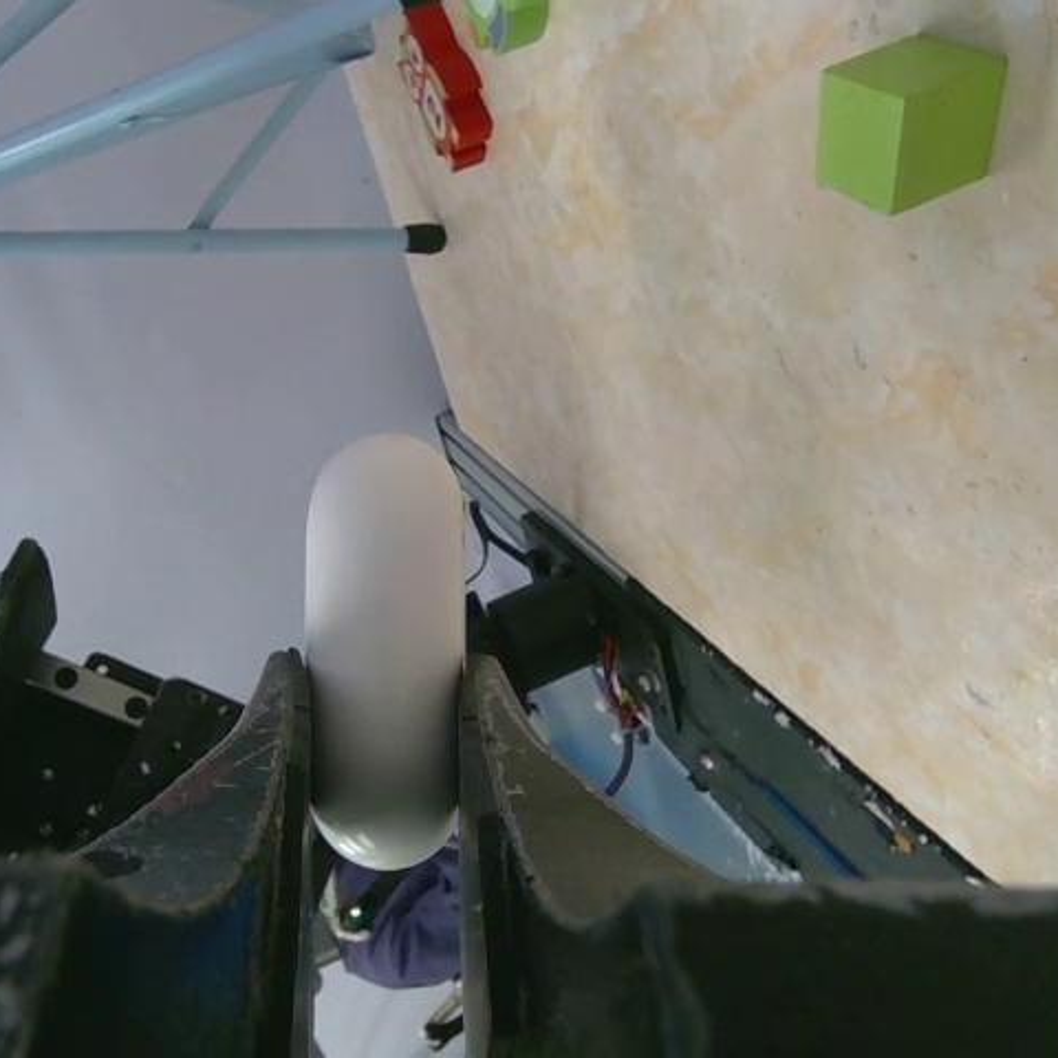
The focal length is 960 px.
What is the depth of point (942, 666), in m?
0.292
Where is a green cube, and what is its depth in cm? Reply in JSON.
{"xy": [911, 98], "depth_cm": 18.4}
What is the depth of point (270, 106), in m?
0.717
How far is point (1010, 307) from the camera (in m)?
0.211
